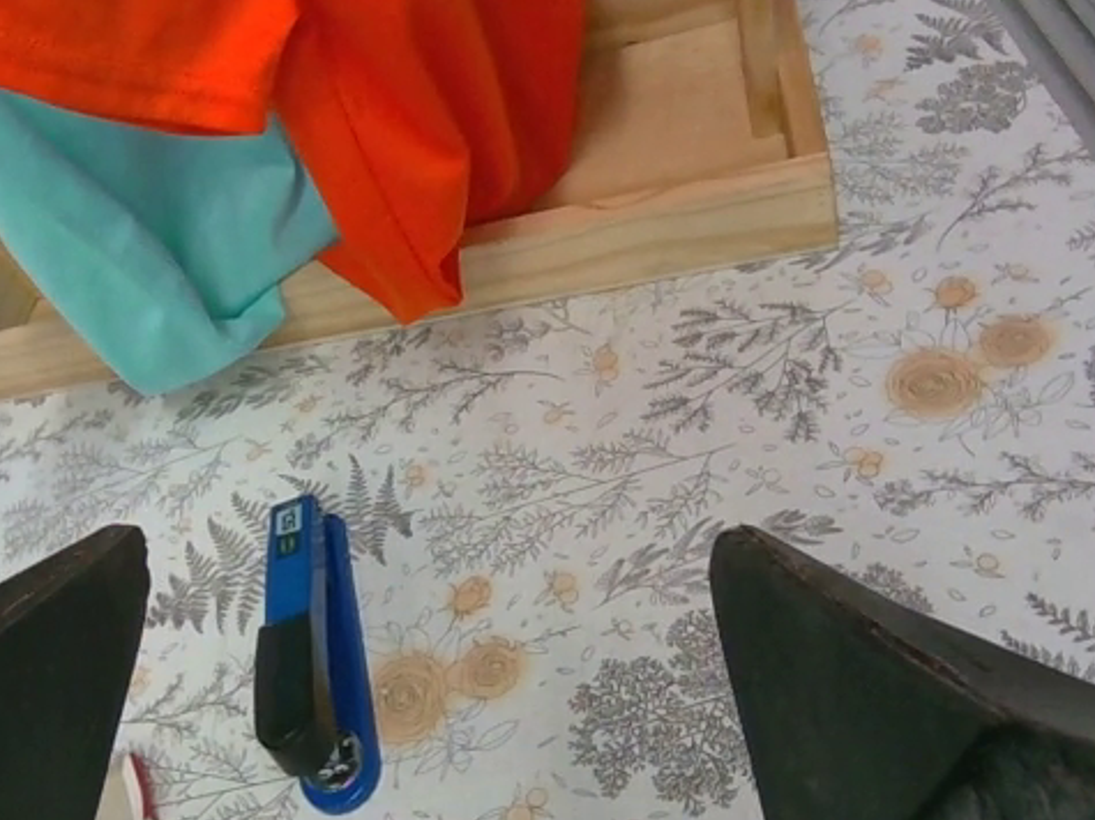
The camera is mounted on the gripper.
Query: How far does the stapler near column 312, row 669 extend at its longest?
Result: 14.6 centimeters
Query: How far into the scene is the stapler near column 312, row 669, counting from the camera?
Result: 41.4 centimeters
